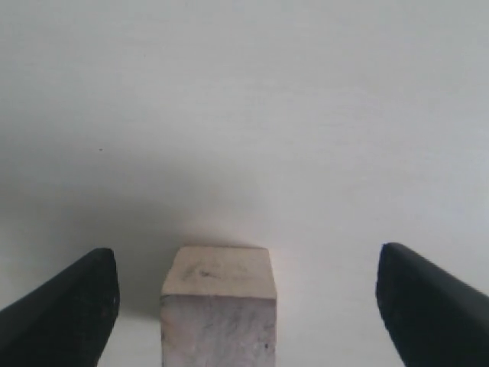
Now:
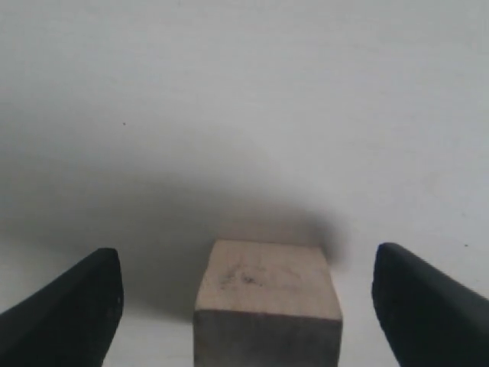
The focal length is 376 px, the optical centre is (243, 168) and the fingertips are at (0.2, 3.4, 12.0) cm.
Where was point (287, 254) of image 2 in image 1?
[238, 255]
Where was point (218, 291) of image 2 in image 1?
[180, 282]
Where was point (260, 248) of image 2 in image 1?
[215, 251]
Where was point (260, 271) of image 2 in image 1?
[215, 267]
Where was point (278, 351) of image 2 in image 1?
[227, 327]
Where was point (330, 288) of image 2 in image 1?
[270, 277]
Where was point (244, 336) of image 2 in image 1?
[200, 315]
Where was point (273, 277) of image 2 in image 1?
[225, 271]
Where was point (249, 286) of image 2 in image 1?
[205, 278]
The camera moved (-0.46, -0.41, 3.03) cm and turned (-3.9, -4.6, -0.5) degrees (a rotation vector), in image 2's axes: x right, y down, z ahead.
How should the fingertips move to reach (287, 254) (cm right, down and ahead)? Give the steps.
In image 1: (238, 255)
Lens distortion: small
Corrected for the turn = (238, 255) rotated by (3.9, 4.6, 0.5) degrees = (267, 229)
Shift in y = 229 - 254 = -25 px
Pixels from centre = 229 - 168 = 61 px
Depth = (focal length · move down - pixels from centre · move ahead) / shift = (376 · (-0.41) - 61 · 3.03) / (-25) = (-154.16 - 184.83) / (-25) = -338.99 / (-25) = 13.6 cm
Right of the camera = (x - centre x) · depth / focal length = (287 - 243) · 13.6 / 376 = 1.6 cm
Down from the camera = (y - centre y) · depth / focal length = (254 - 168) · 13.6 / 376 = 3.1 cm
From the fingertips = (right, down, depth) - fingertips = (1.6, 3.1, 13.6) - (0.2, 3.4, 12.0) = (1.4, -0.3, 1.6) cm
Between the fingers? no
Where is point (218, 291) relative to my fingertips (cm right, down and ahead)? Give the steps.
In image 1: (180, 282)
Lens distortion: small
Corrected for the turn = (180, 282) rotated by (3.9, 4.6, 0.5) degrees = (211, 253)
Shift in y = 253 - 291 = -38 px
Pixels from centre = 253 - 168 = 85 px
Depth = (focal length · move down - pixels from centre · move ahead) / shift = (376 · (-0.41) - 85 · 3.03) / (-38) = (-154.16 - 257.55) / (-38) = -411.71 / (-38) = 10.8 cm
Right of the camera = (x - centre x) · depth / focal length = (218 - 243) · 10.8 / 376 = -0.7 cm
Down from the camera = (y - centre y) · depth / focal length = (291 - 168) · 10.8 / 376 = 3.5 cm
From the fingertips = (right, down, depth) - fingertips = (-0.7, 3.5, 10.8) - (0.2, 3.4, 12.0) = (-0.9, 0.1, -1.2) cm
Between the fingers? yes
